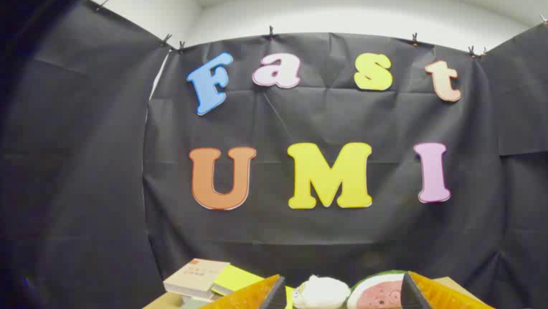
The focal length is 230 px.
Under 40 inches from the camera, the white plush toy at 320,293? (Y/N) Y
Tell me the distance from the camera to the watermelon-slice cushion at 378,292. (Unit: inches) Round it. 20
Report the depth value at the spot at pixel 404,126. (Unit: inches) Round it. 35
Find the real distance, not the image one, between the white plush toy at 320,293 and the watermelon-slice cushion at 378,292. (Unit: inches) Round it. 7
